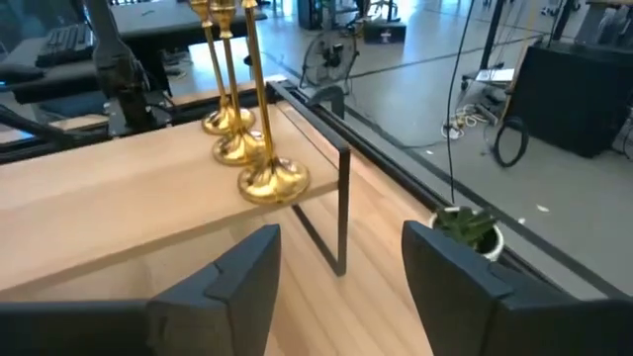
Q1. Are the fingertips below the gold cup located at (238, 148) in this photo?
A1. yes

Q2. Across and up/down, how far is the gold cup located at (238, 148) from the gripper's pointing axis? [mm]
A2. left by 90 millimetres; down by 31 millimetres

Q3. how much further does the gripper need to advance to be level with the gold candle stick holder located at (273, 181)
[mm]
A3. around 167 millimetres

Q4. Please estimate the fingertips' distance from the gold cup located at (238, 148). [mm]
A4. around 244 millimetres

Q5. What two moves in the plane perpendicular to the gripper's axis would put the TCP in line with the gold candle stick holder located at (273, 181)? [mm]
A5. left by 48 millimetres; down by 45 millimetres

